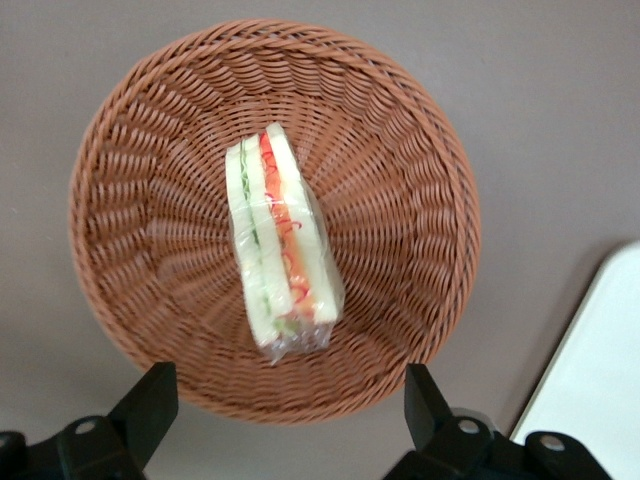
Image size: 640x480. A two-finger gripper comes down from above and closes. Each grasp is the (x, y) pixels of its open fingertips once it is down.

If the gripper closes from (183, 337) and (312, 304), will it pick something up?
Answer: No

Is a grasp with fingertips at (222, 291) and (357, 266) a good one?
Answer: Yes

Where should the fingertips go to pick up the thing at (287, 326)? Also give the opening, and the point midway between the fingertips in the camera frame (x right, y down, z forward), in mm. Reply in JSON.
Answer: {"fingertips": [[221, 291], [351, 238]], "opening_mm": 86, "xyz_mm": [-23, 12, 233]}

